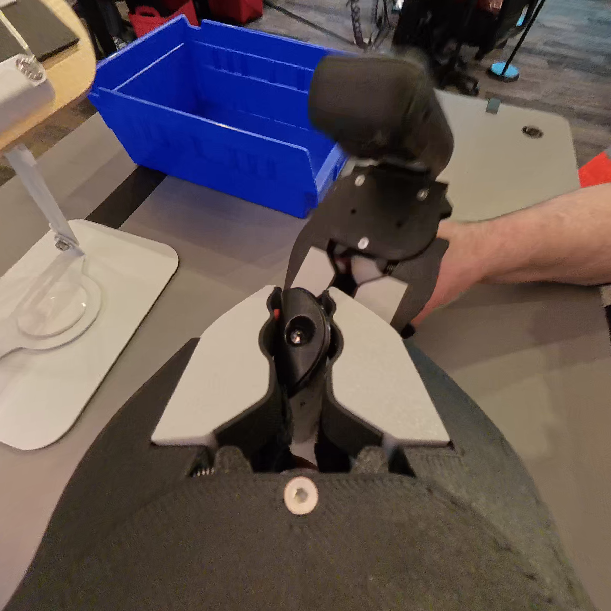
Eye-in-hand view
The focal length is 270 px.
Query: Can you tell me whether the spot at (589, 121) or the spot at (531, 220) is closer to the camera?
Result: It's the spot at (531, 220).
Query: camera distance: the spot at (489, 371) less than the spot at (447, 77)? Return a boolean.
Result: true
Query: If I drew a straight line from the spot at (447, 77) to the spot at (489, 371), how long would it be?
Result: Roughly 2409 mm in a straight line.
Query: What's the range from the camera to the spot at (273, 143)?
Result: Around 269 mm.
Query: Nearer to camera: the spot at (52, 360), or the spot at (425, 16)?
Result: The spot at (52, 360) is the nearer one.
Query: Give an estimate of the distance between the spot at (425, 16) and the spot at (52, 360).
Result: I'd say 2090 mm.
